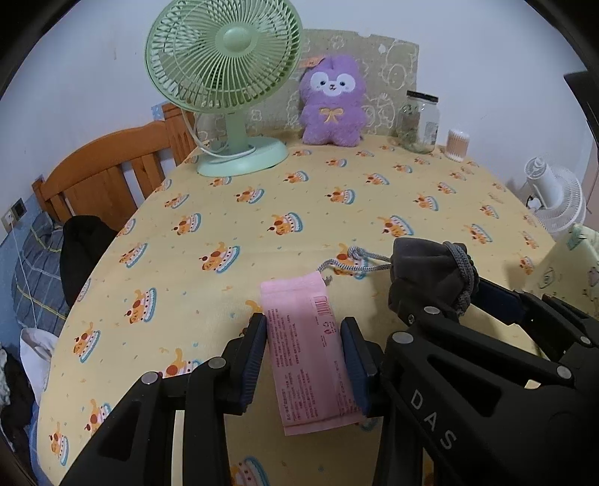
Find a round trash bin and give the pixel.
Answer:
Not in view.
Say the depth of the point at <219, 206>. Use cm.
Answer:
26.7
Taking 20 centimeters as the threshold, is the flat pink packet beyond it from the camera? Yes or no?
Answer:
No.
